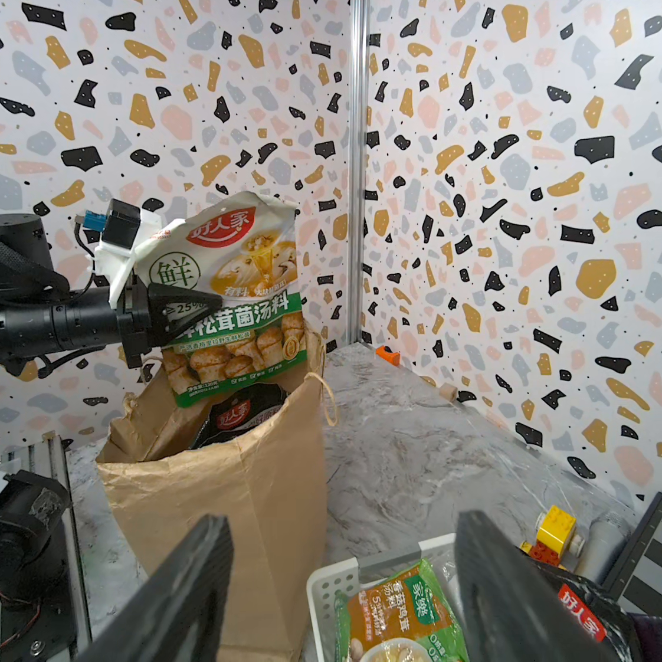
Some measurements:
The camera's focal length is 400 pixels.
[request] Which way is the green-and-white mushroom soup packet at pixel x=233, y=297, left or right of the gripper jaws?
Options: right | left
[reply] left
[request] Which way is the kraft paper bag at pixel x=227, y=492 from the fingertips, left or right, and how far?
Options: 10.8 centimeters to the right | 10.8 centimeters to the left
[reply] 10.8 centimeters to the left
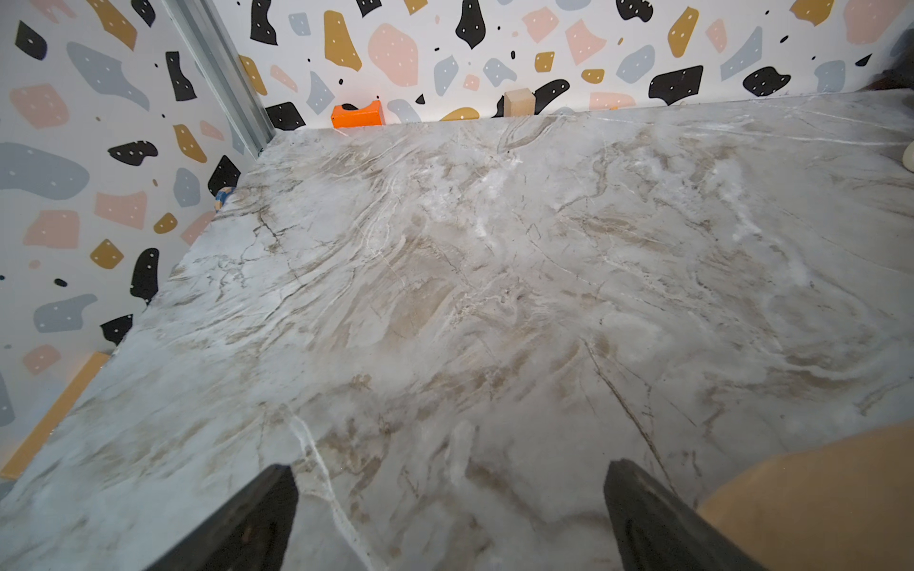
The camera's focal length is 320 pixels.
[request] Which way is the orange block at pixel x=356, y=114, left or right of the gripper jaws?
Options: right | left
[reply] left
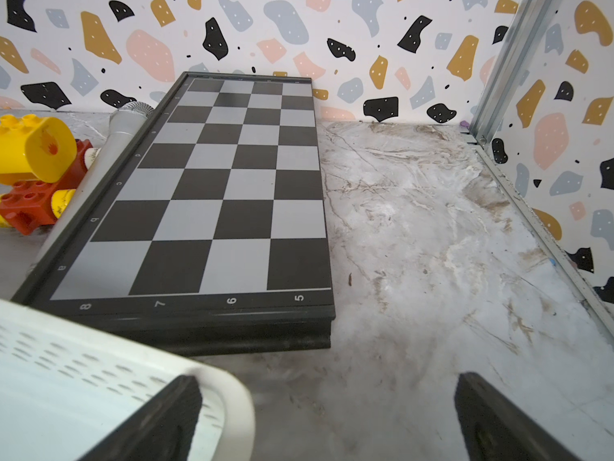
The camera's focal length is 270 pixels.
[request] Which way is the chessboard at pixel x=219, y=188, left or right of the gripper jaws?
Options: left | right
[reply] left
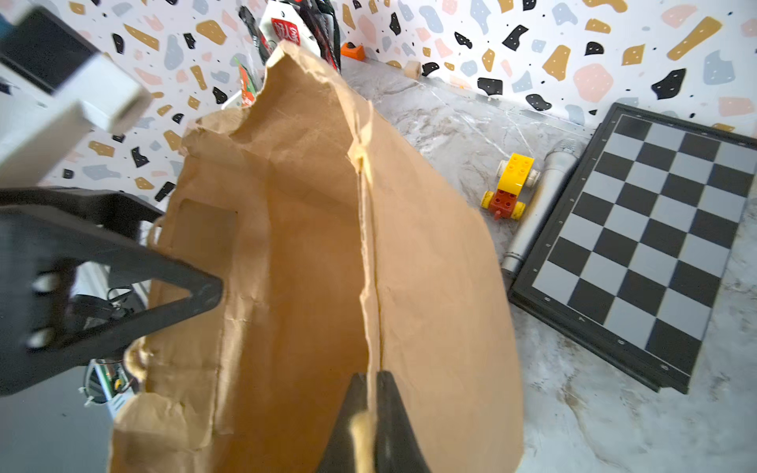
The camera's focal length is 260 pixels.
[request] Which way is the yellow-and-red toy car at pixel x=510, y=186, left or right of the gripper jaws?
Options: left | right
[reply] right
